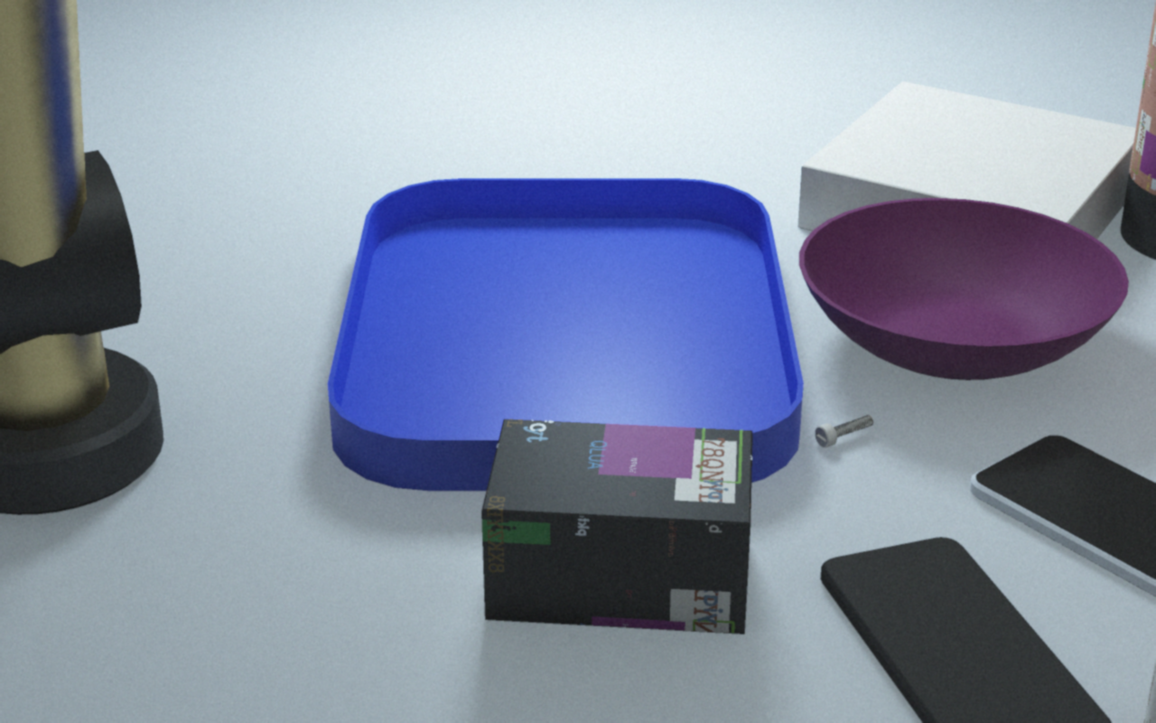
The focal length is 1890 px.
Operator: Ranking the bolt located at (832, 433) and the box located at (971, 159) by distance from the camera, which comes out farther? Use a full sentence.
Robot: In this photo, of the bolt located at (832, 433) and the box located at (971, 159), the more distant one is the box.
Operator: I need the actual distance from the bolt located at (832, 433) to the bowl located at (962, 285), not the on-screen one. Use a full sentence.
Robot: In the real scene, the bolt located at (832, 433) and the bowl located at (962, 285) are separated by 18.6 cm, point to point.
Operator: Is the camera more than 200 cm away from the spot at pixel (84, 198)?
Robot: no
Operator: So which is further, the spot at pixel (904, 104) or the spot at pixel (1080, 438)? Use a full sentence.
Robot: Between the spot at pixel (904, 104) and the spot at pixel (1080, 438), the object deeper in the scene is the spot at pixel (904, 104).
Operator: From this vantage point, how far off is the spot at pixel (673, 363)? Use a full sentence.
Robot: In camera coordinates, the spot at pixel (673, 363) has a depth of 101.6 cm.
Operator: How far into the scene is the bowl located at (962, 285), counting from the camera? Use a full sentence.
Robot: Along the camera's viewing axis, the bowl located at (962, 285) is 108.3 cm out.
Operator: Please report the distance between the lens and the spot at pixel (927, 205). Use a full sentence.
Robot: The image puts the spot at pixel (927, 205) at a depth of 109.3 cm.
